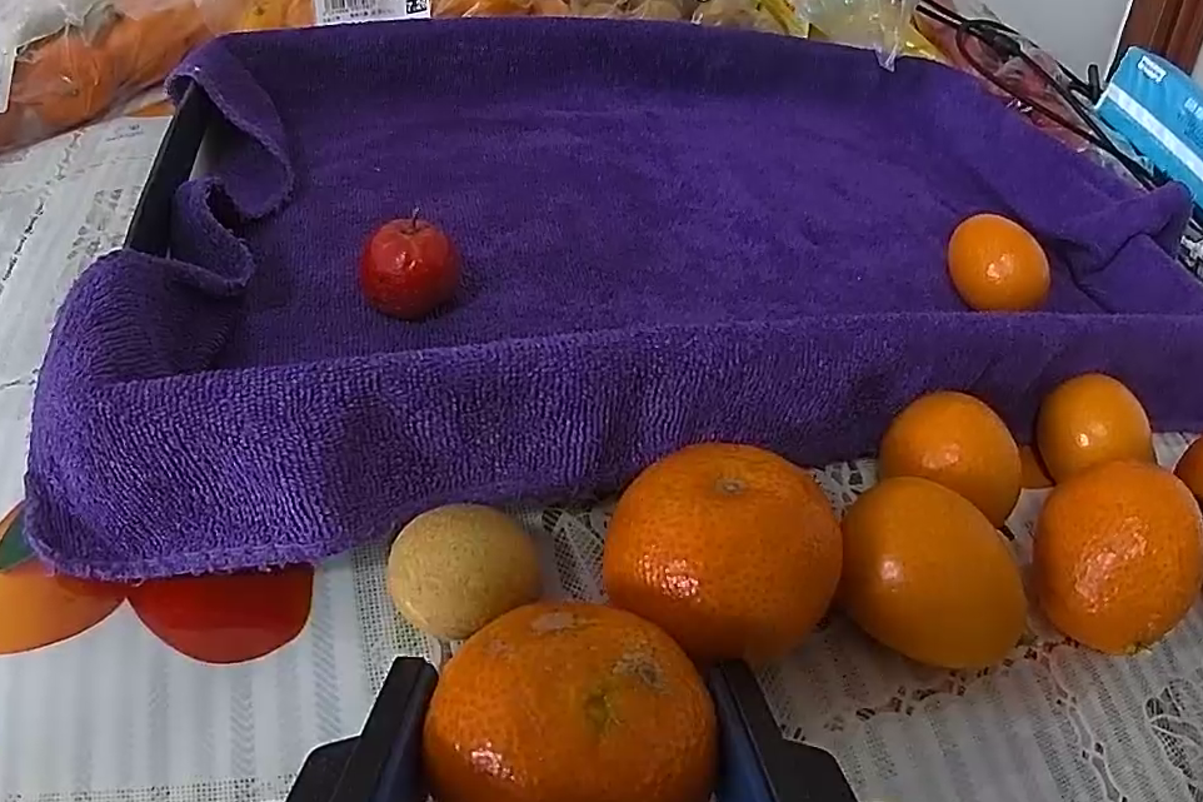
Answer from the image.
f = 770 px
Q1. If you guide a person sharing the camera's view toward the small red fruit at (405, 260) by clock directions, with 12 straight ahead, is it closer to 3 o'clock or 9 o'clock? Answer in JSON.
A1. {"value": "9 o'clock"}

Q2. With x growing to the right, is centre_x minus the small red fruit at (405, 260)'s x less than zero? Answer in JSON.
A2. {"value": "no"}

